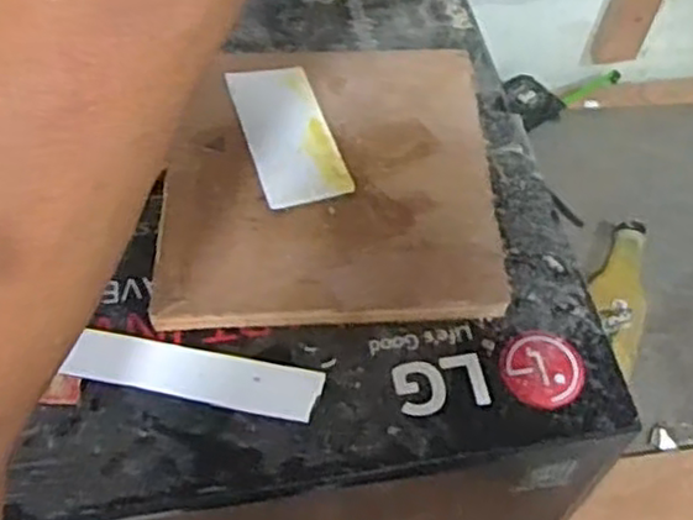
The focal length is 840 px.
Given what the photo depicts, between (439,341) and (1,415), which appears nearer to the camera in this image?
(1,415)

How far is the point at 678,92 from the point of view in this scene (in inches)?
41.12

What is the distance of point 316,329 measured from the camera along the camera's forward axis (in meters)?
0.517

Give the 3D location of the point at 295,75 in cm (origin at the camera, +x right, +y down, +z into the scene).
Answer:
(-3.7, -13.3, 59.7)

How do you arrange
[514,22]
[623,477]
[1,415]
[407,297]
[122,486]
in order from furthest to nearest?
[514,22] → [623,477] → [407,297] → [122,486] → [1,415]

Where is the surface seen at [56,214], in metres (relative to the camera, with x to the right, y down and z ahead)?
(-0.079, -0.013, 0.226)

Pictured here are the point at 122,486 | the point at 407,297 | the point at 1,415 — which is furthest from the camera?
the point at 407,297

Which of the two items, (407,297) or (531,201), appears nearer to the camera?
(407,297)

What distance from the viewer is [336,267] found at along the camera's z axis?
0.516m

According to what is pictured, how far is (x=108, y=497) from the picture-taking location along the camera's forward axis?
1.469 feet

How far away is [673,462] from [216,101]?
21.30 inches

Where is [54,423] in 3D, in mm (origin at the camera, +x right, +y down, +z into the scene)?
(-163, 90, 475)

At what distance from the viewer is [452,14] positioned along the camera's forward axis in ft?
2.193

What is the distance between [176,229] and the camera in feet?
1.731

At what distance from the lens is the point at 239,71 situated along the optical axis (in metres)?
0.601

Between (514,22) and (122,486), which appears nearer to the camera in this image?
(122,486)

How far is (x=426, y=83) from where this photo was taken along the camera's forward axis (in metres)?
0.596

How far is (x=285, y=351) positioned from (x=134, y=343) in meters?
0.091

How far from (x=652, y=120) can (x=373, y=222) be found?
0.630 m

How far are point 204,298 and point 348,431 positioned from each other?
0.115 metres

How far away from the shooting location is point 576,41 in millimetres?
989

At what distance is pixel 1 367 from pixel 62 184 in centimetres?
6.1

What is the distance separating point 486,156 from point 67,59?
0.392 meters
